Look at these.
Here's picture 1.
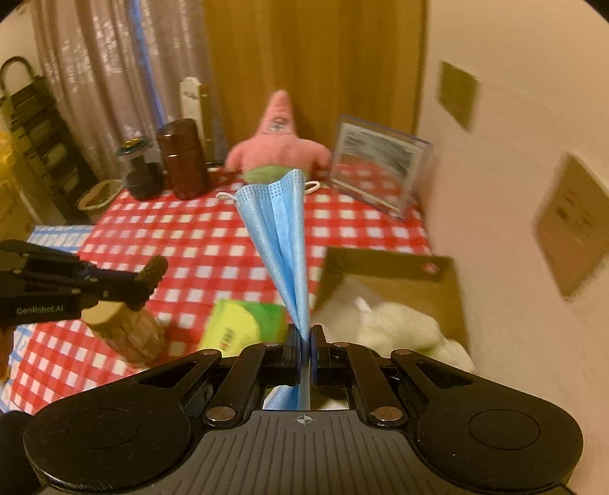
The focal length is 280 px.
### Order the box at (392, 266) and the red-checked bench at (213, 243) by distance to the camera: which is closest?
The box is closest.

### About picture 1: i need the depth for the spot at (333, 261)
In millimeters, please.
About 466 mm.

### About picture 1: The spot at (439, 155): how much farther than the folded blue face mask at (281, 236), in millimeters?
Close to 335 mm.

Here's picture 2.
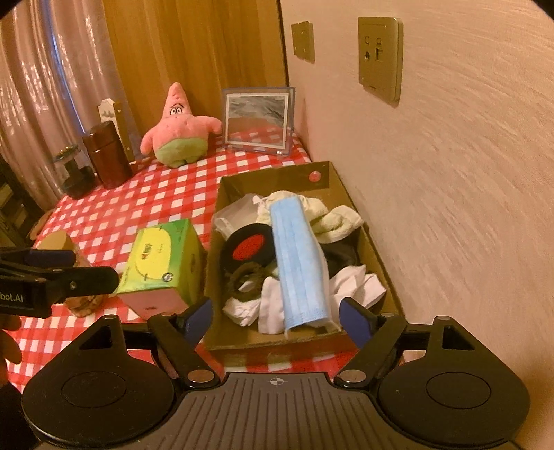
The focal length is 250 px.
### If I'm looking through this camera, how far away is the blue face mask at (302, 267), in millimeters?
Roughly 282 mm.

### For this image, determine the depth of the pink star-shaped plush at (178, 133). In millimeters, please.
It's about 606 mm away.

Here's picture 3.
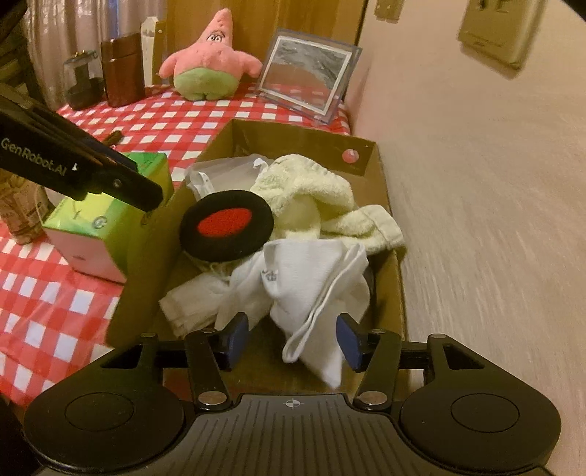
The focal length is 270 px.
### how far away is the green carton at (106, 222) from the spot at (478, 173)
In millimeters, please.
roughly 282 mm

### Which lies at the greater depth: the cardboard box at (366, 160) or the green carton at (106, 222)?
Farther: the cardboard box

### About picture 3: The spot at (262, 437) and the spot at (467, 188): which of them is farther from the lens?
The spot at (467, 188), it's more distant.

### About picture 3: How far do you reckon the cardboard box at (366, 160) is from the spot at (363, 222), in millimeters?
Straight line: 179 mm.

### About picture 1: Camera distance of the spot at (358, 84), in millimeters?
Maybe 566 mm.

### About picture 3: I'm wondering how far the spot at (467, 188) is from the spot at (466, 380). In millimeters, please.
They're about 140 mm apart.

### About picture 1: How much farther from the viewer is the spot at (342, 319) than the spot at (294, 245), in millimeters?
Close to 230 mm.

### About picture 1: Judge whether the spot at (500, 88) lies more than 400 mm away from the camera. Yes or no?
no

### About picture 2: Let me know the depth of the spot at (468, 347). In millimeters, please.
Roughly 64 mm.

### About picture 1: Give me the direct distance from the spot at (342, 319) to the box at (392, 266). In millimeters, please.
My estimate is 143 mm.

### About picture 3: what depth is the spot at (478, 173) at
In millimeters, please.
Its depth is about 138 mm.

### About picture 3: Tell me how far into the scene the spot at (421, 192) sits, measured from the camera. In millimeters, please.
Maybe 222 mm.

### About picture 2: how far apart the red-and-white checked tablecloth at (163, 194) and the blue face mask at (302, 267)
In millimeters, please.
Looks like 458 mm.

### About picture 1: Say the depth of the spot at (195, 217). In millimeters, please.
Depth: 635 mm.

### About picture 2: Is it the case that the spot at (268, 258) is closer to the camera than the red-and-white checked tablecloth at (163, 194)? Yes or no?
yes

